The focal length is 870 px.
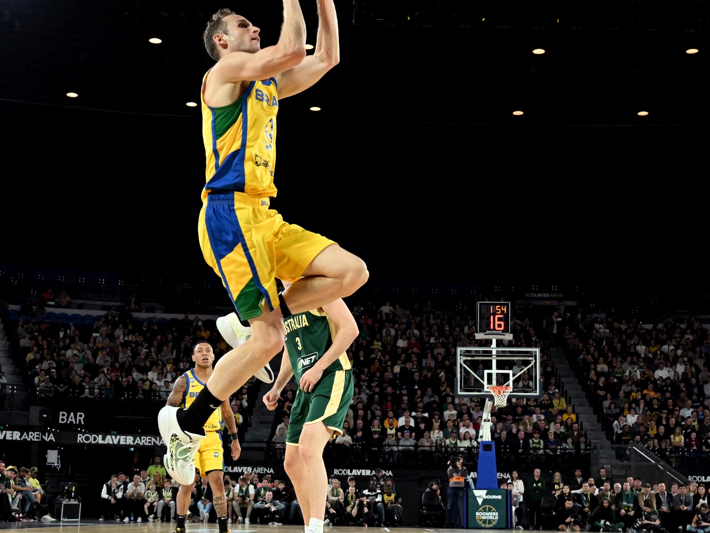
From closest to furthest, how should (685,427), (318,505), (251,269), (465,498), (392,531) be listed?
(251,269)
(318,505)
(392,531)
(465,498)
(685,427)

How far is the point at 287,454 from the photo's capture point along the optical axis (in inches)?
220

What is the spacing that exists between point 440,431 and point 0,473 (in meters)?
9.94

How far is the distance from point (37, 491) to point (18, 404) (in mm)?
3396

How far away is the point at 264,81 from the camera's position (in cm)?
455

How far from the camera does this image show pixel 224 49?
15.0 feet

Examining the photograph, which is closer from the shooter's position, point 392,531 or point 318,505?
point 318,505

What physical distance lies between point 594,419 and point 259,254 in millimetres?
20977

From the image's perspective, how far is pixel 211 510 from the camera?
61.1 feet

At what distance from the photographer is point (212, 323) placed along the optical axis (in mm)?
25741

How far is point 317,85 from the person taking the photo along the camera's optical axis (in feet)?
61.7

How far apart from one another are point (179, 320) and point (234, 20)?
2183 centimetres

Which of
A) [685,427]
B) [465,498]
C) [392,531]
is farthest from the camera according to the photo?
[685,427]

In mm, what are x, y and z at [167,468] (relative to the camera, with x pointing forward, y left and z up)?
(6782, 1462, -1575)

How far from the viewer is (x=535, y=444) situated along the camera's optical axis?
20.3 meters

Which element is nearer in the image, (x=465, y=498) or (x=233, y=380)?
(x=233, y=380)

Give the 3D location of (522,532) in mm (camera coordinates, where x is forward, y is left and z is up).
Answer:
(15712, -2960, -4714)

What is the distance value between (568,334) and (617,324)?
66.4 inches

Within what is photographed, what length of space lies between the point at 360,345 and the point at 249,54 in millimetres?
20969

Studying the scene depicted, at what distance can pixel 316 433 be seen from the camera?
5399 millimetres

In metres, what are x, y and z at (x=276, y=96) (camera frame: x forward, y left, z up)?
(4.59, 0.42, 0.90)

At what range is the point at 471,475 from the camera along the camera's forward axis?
19.3m

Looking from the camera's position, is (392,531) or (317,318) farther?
(392,531)
